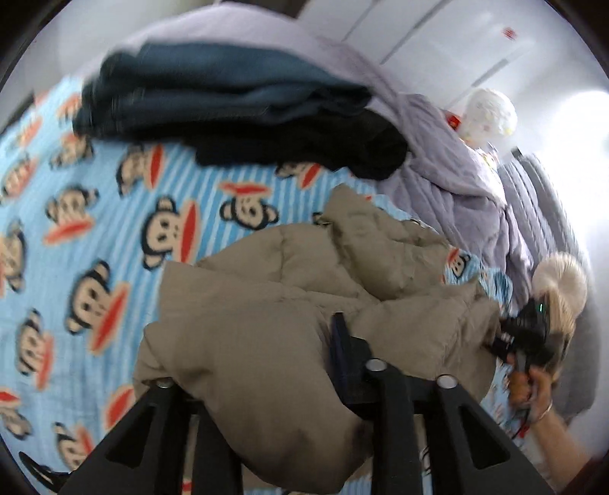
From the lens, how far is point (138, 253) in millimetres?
197

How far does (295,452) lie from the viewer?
2.06 inches

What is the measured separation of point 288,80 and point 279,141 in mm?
95

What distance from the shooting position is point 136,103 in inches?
6.80

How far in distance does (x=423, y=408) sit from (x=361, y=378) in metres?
0.027

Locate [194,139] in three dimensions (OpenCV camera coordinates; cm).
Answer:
(-14.3, -15.5, 24.7)

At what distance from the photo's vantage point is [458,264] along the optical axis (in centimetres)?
48.6

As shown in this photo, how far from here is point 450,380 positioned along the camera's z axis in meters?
0.064

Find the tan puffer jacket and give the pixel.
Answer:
(290, 305)

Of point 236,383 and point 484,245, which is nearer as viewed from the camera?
point 236,383

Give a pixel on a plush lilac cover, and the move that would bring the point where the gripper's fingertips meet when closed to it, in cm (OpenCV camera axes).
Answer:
[449,168], offset (45.4, -32.6, 47.5)

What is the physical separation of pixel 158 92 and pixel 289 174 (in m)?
0.222

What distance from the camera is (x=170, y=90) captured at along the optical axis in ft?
0.622

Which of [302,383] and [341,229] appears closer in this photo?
[302,383]

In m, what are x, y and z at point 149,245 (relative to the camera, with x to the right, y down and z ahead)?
(-0.163, -0.016, 0.205)

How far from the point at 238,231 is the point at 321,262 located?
0.099 meters

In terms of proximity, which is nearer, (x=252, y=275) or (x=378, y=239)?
(x=252, y=275)

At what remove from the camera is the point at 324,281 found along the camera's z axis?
9.14 inches

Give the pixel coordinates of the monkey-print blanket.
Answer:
(94,236)

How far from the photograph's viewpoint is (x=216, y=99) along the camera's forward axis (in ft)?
0.707
